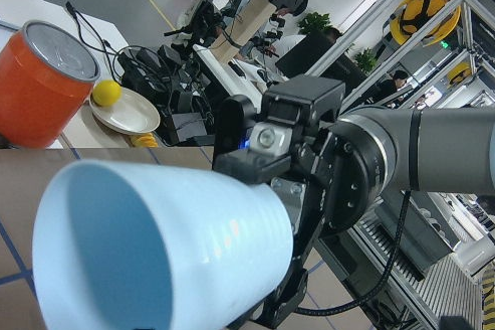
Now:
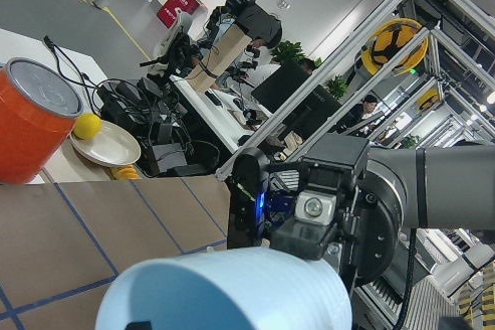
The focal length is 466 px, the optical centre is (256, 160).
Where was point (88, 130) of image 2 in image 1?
[108, 97]
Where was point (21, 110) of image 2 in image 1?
[37, 73]
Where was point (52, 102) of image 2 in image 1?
[69, 66]
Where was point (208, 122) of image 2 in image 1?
[230, 92]
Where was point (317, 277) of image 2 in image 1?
moved
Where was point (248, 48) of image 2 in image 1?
[273, 17]
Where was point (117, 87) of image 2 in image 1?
[138, 54]
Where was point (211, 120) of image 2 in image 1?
[233, 90]
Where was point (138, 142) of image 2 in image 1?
[157, 110]
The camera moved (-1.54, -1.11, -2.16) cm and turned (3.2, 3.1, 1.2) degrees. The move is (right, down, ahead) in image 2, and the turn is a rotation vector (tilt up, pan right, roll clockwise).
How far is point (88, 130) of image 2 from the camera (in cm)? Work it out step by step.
Match in image 1: (108, 97)
Lens distortion: small
Corrected for the turn = (108, 97) rotated by (-3.2, -3.1, -1.2) degrees = (80, 126)
Shift in x = 80 - 88 = -8 px, too small to triangulate
Depth ≈ 123.6 cm
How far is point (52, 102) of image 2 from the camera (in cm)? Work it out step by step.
Match in image 1: (69, 66)
Lens distortion: small
Corrected for the turn = (69, 66) rotated by (-3.2, -3.1, -1.2) degrees = (39, 95)
Shift in x = 39 - 52 = -13 px
Pixels from centre = 39 - 256 = -217 px
Depth = (focal length · move right - pixels from centre · move ahead) / shift = (466 · (-1.54) - (-217) · (-2.16)) / (-13) = (-717.64 - 468.72) / (-13) = -1186.36 / (-13) = 91.3 cm
